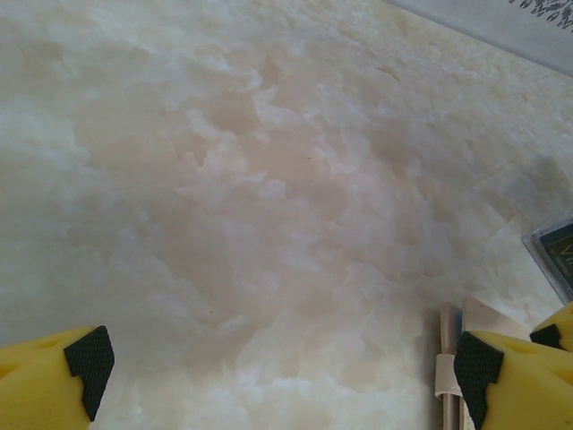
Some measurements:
Question: is the point at (390,57) more distant from the lens than the bare table near (224,179)
(yes/no)
Answer: Yes.

Question: depth of the point at (247,348)
Answer in metres.
Answer: 0.177

Question: Judge whether the point at (168,27) lies more than 0.2 metres away from the camera. (yes/no)
Answer: Yes.

Question: Depth-wise, the point at (120,321) or the point at (479,81): which comes first?
Answer: point at (120,321)

Question: Estimate how far from the lens the point at (133,345) is. Answer in metres.
Answer: 0.157

Question: Say the depth of the point at (166,366). Answer in metres.
Answer: 0.159

